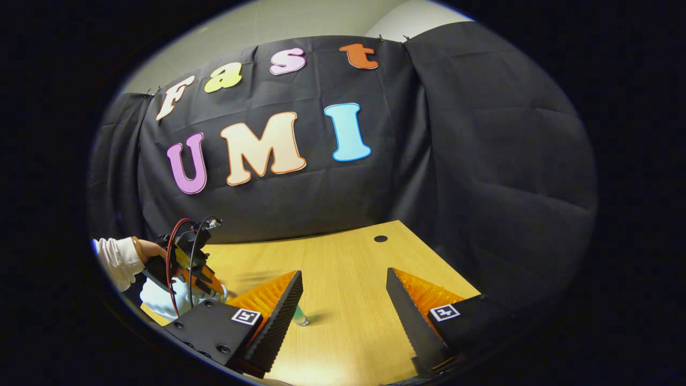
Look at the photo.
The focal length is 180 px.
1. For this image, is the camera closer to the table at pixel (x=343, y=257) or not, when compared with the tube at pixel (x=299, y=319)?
no
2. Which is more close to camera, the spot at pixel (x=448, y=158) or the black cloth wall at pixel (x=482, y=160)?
the black cloth wall at pixel (x=482, y=160)
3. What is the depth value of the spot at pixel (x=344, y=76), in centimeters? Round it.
67 centimeters
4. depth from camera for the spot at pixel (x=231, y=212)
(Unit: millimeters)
687 millimeters
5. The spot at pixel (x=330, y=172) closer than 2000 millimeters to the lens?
yes
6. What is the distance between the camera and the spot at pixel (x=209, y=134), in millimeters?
566 millimeters
